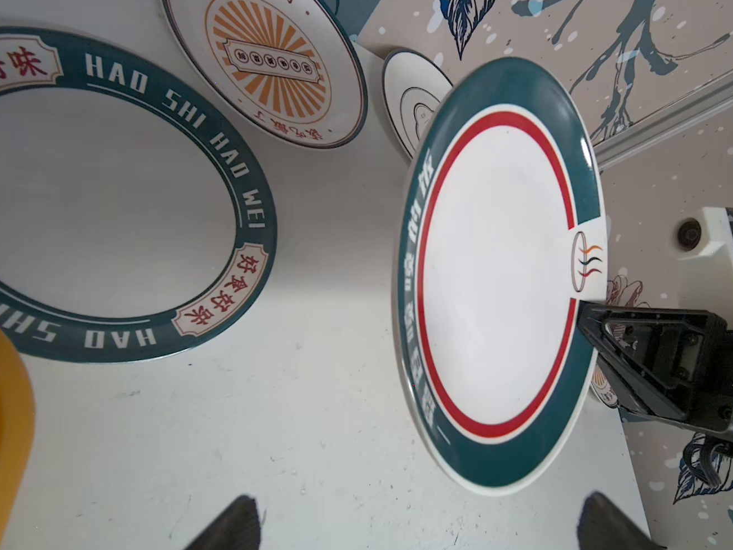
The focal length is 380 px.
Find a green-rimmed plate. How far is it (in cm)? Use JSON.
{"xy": [499, 266], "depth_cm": 17.6}
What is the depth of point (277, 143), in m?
0.314
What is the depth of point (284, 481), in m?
0.252
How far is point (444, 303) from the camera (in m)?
0.145
